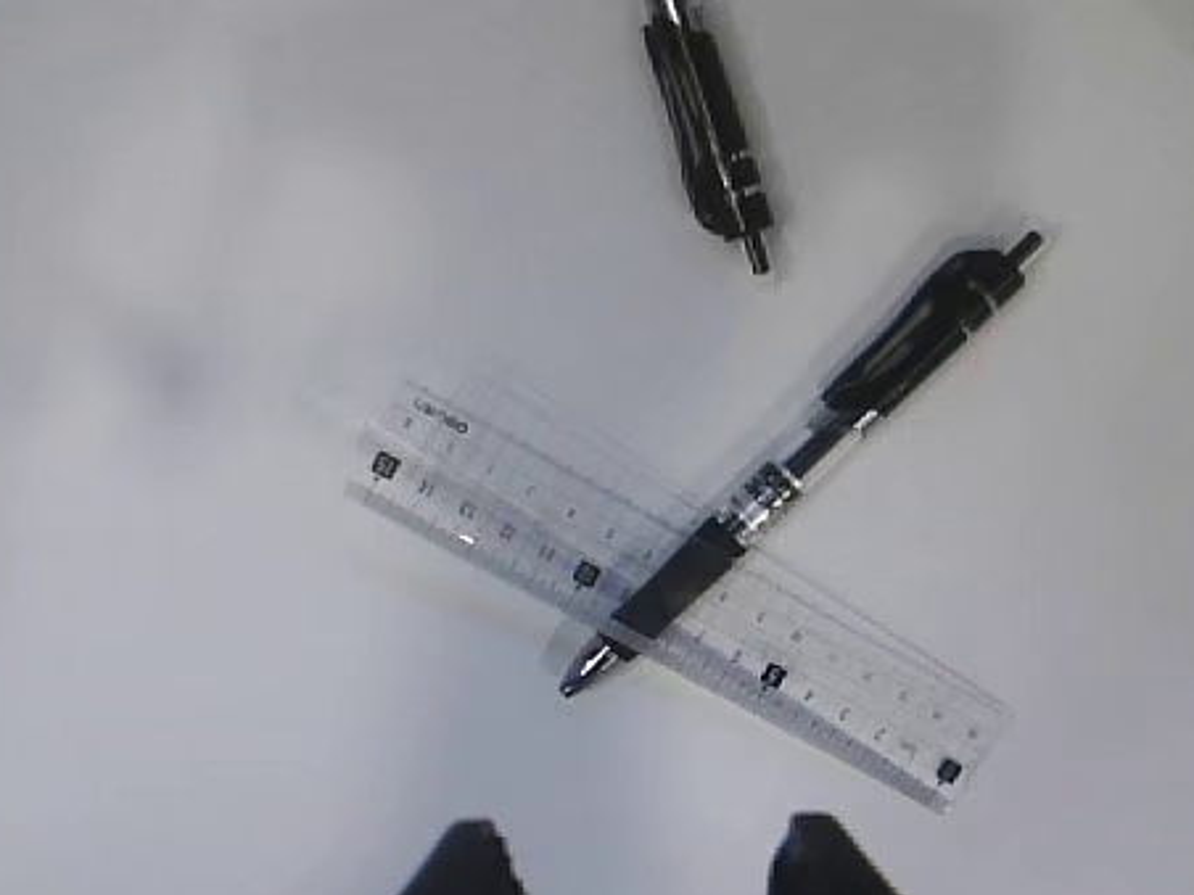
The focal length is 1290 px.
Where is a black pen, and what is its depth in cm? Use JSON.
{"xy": [970, 283], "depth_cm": 28.2}
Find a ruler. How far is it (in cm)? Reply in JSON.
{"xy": [476, 481], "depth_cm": 29.5}
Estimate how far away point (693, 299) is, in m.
0.292
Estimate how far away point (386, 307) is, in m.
0.292
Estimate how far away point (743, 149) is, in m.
0.281
